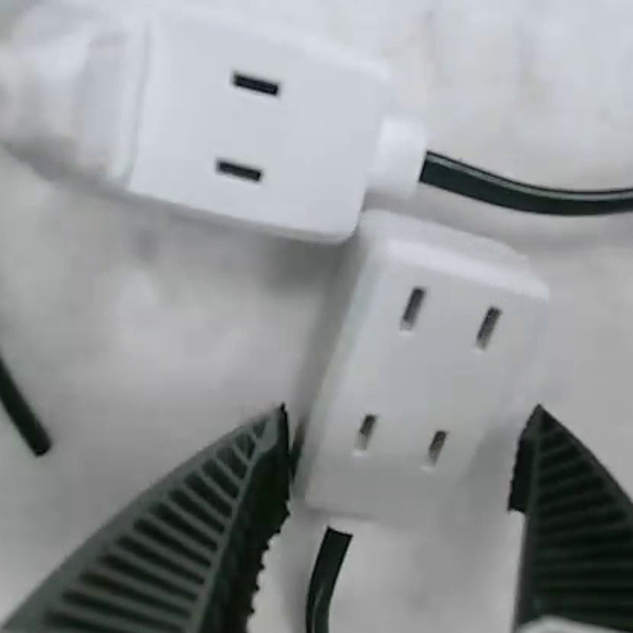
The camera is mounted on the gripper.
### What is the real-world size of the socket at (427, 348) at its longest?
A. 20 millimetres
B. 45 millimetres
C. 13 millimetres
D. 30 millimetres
B

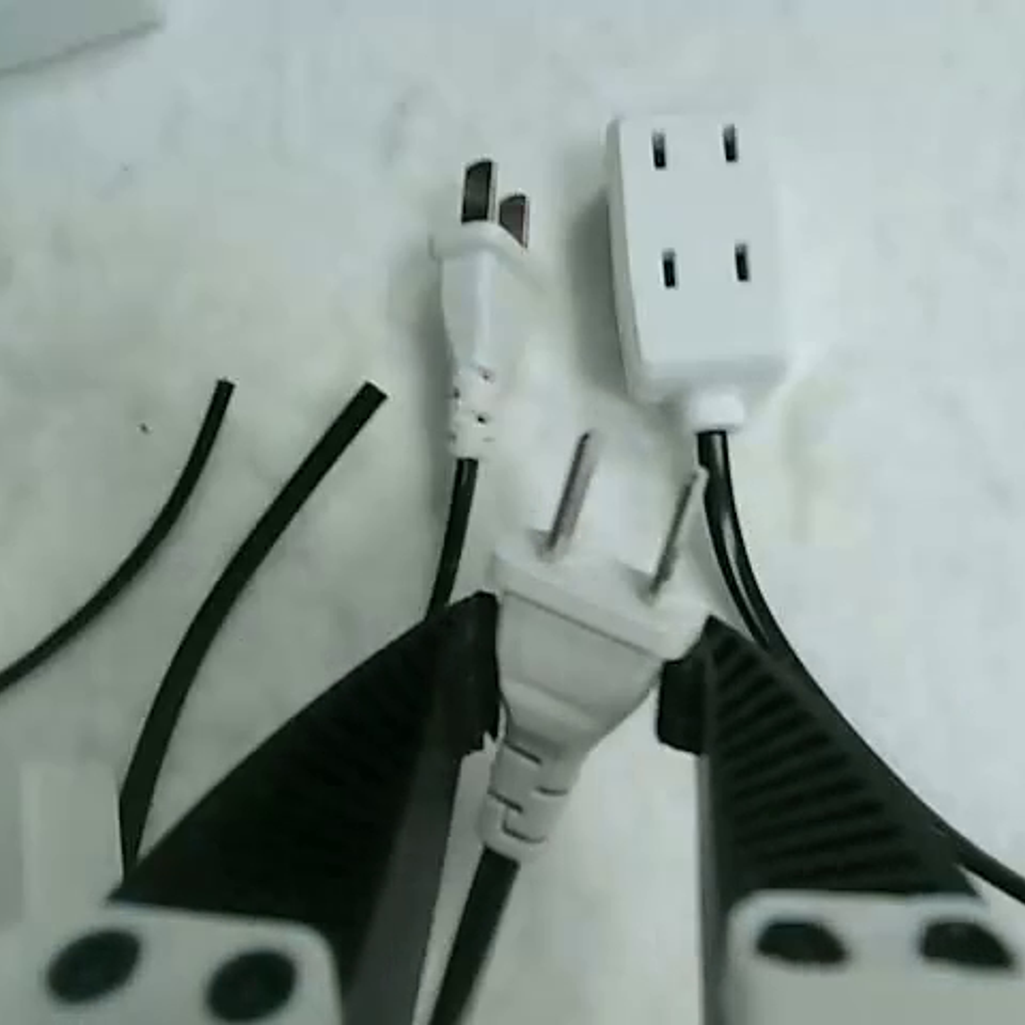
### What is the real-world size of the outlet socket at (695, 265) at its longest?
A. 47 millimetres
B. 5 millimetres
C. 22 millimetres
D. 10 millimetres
A

